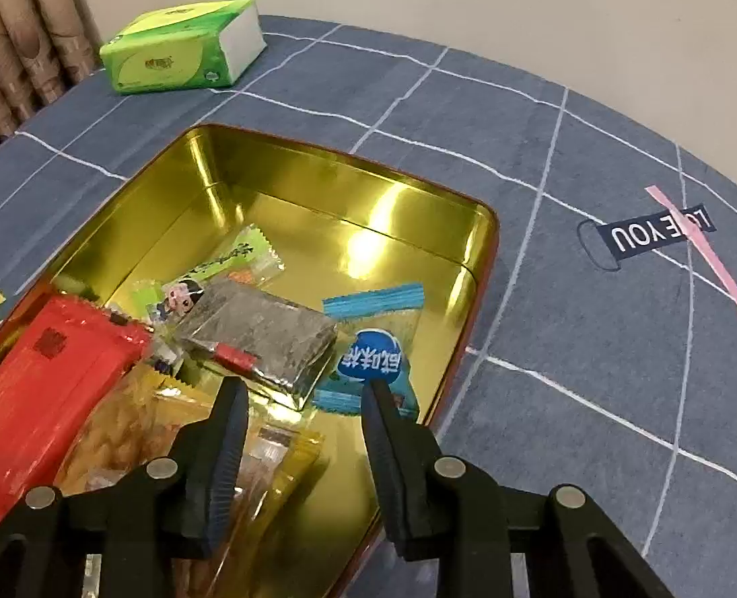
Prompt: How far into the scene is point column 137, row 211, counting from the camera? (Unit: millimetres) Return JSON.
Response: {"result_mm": 194}

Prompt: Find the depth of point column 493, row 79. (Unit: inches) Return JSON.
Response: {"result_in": 13.1}

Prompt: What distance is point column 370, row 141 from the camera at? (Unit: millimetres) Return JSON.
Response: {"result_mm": 273}

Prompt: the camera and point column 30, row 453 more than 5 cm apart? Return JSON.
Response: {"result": true}

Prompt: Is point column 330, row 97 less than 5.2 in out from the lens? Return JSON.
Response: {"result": false}

